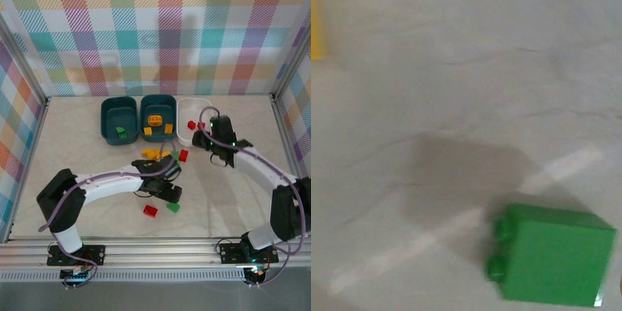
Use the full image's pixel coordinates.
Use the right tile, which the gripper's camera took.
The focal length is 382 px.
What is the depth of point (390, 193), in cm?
13.8
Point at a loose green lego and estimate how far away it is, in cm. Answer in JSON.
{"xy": [552, 254], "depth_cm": 13.7}
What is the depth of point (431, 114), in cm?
13.5
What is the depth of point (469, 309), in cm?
15.1
